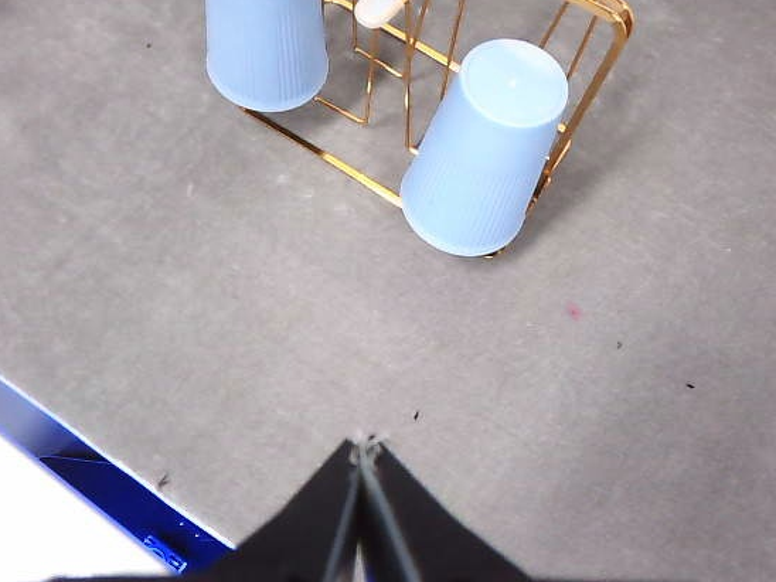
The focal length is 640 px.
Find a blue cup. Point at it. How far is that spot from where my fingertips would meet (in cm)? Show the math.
Where the fingertips would meet: at (367, 453), depth ≈ 13.4 cm
Blue cup: at (468, 184), depth ≈ 35.5 cm
Ahead = object depth − fingertip depth = 35.5 − 13.4 = 22.1 cm
Right of the fingertips ≈ 5.6 cm
Down from the fingertips ≈ -10.7 cm
Straight-line distance = √(ahead² + right² + down²) = √(22.1² + 5.6² + (-10.7)²) = 25.2 cm
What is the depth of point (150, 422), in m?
0.402
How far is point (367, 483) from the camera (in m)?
0.109
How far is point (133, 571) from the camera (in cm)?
37.0
